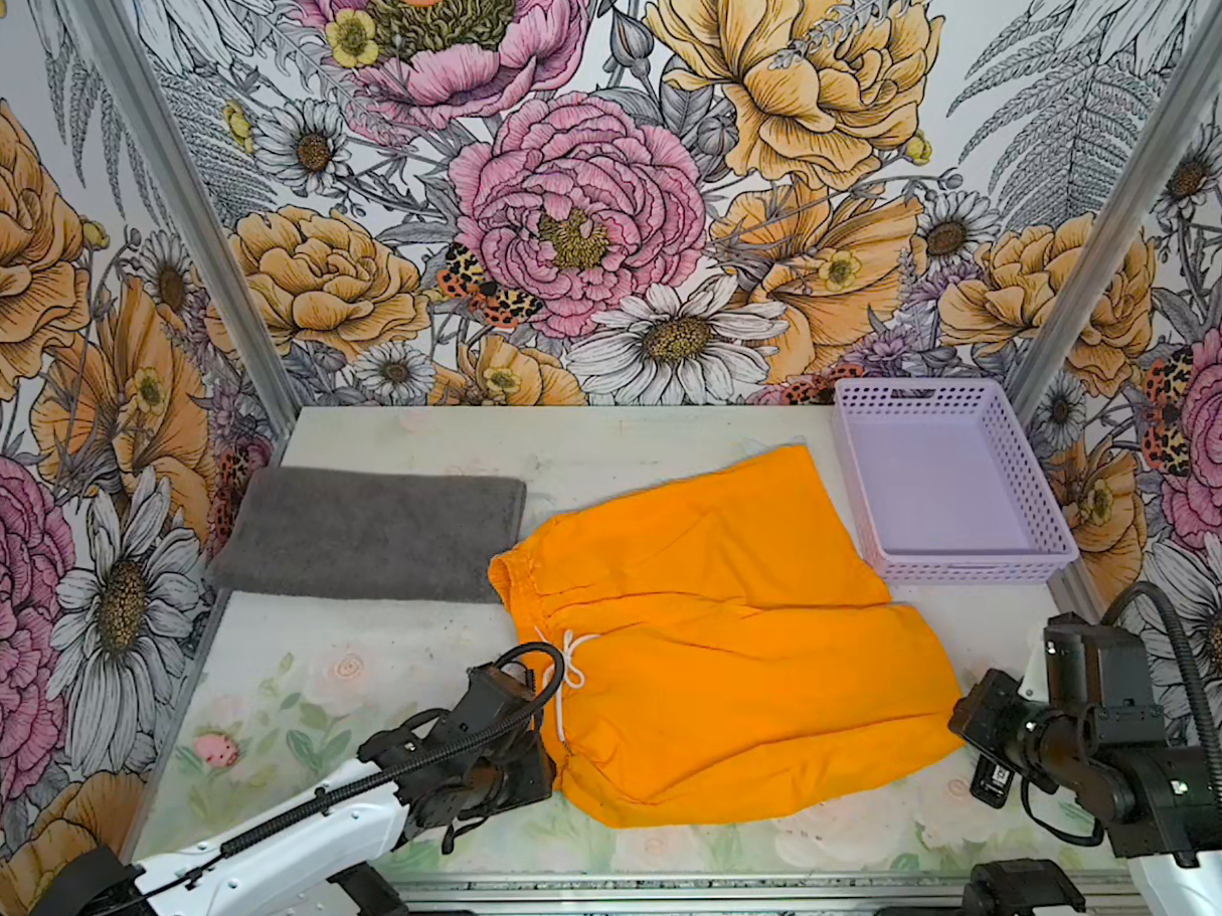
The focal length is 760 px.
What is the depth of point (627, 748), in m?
0.863
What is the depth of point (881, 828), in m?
0.838
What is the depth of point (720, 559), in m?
1.032
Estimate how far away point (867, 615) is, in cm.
93.4
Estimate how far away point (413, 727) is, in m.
0.680
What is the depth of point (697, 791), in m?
0.832
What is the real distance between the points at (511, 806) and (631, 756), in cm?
14.9
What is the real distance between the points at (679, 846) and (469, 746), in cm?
29.9
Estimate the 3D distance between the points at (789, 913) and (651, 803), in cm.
17.7
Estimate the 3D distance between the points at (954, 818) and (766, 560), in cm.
37.5
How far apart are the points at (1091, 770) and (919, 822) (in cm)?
37.3
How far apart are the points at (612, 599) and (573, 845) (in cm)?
28.9
